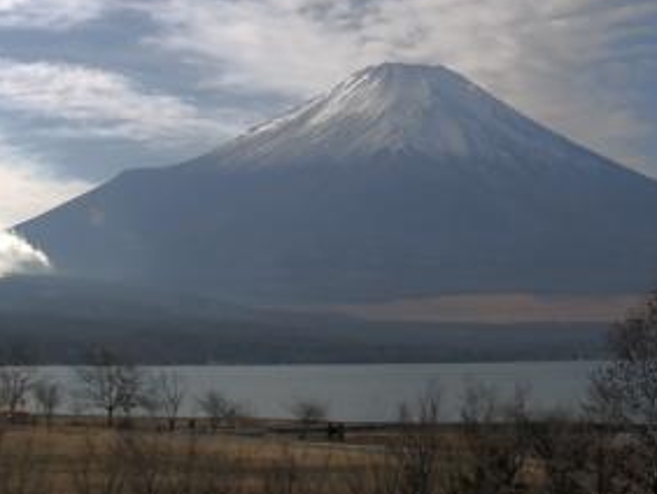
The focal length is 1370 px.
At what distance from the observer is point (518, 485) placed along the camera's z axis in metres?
38.7

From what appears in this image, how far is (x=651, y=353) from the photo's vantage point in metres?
34.2

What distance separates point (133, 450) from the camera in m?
29.1

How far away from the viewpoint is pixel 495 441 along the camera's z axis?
4218 centimetres

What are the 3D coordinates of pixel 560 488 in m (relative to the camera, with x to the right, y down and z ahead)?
(6.02, 6.23, 35.68)

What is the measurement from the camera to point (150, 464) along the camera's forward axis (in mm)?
28053

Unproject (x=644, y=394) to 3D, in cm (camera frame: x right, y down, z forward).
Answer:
(788, 369, 3410)

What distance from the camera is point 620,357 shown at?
3500cm

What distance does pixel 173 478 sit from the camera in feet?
107

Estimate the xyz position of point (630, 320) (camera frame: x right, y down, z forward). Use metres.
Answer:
(7.80, 1.90, 35.24)

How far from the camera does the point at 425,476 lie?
32.9 meters

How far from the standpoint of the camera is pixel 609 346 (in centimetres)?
3696
